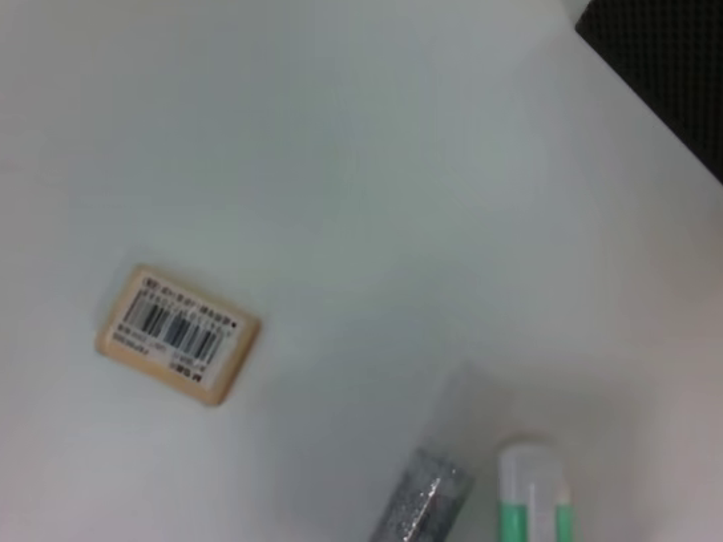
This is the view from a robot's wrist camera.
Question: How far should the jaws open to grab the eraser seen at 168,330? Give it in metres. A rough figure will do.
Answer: 0.02 metres.

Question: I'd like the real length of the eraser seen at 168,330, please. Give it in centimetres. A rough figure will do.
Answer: 3 centimetres.

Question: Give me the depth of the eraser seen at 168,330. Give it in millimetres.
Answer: 189 millimetres.

